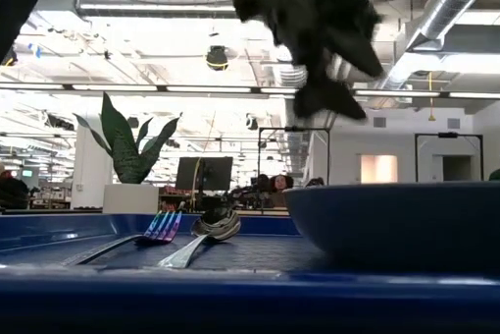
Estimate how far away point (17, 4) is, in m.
0.388
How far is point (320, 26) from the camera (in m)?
0.291
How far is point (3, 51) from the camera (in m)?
0.397
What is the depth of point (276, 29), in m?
0.362
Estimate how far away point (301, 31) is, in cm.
33.0
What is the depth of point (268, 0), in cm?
36.2
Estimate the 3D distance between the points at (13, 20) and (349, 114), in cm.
42.6
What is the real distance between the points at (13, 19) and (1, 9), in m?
0.017
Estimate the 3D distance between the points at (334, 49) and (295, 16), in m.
0.075
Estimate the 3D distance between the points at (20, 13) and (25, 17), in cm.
0.8
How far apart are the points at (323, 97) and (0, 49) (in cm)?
40.1
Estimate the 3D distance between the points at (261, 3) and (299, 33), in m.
0.080
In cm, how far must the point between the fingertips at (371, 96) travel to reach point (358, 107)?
3.0
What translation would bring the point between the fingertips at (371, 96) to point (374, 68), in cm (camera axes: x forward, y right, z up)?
-2.7, -0.4, 1.9
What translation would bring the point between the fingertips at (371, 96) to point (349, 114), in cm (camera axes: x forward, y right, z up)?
2.8, -1.6, -1.2
